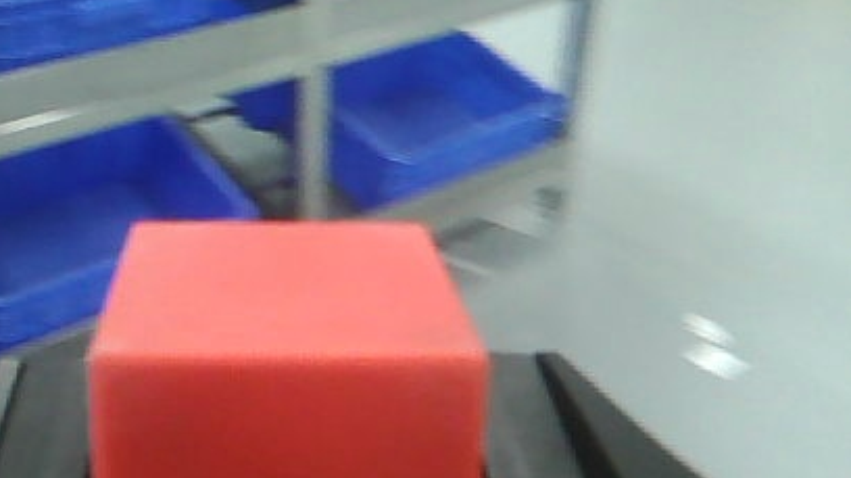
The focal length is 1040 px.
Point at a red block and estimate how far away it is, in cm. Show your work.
Position in the image: (288, 370)
Edge pixels: (92, 451), (480, 451)
Apparent size = 480 - 92 = 388 px
Real size ~ 3.3 cm
Distance = focal length * real size / apparent size = 1040 * 3.3 / 388 = 8.8 cm
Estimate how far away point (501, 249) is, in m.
1.962
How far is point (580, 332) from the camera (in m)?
1.747
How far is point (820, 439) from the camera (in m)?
1.531
